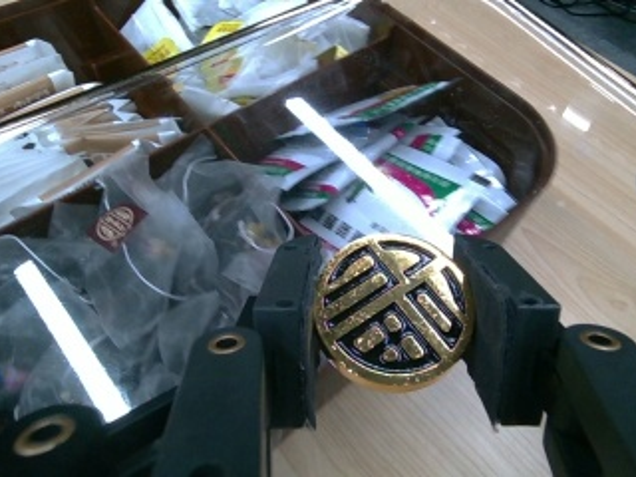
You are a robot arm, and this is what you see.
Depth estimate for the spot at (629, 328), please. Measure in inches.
Depth: 8.3in.
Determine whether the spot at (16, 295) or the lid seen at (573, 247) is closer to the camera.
Pretty sure it's the spot at (16, 295).
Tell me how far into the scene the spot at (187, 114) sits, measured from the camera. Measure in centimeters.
The camera is 21.3cm from the spot at (187, 114).
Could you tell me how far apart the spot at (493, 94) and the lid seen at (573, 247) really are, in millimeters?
Just about 99mm.
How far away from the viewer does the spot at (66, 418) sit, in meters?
The camera is 0.060m from the spot at (66, 418).
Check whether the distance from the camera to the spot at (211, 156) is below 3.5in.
no
